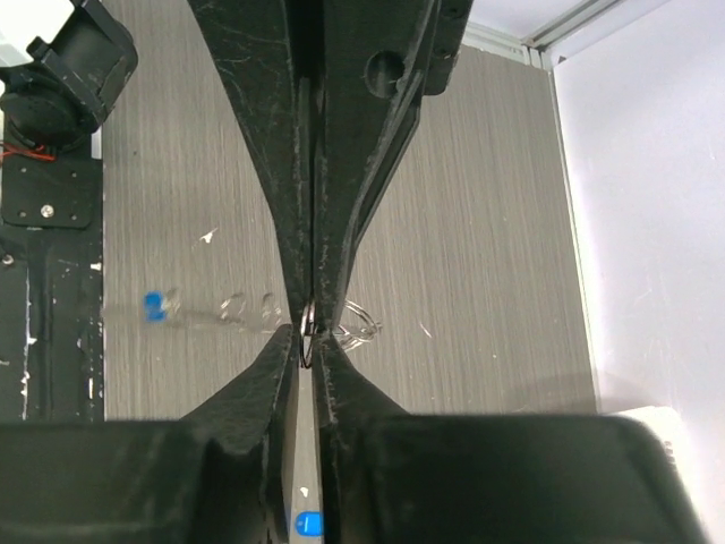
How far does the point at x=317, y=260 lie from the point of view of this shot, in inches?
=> I'd say 5.2 in.
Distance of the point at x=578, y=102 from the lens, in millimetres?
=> That's 866 mm.
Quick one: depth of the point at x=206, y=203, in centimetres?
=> Somewhere near 49.1 cm.
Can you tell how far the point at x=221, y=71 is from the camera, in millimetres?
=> Roughly 102 mm.
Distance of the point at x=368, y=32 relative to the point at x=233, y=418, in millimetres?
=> That's roughly 76 mm.
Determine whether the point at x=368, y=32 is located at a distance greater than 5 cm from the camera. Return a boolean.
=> True
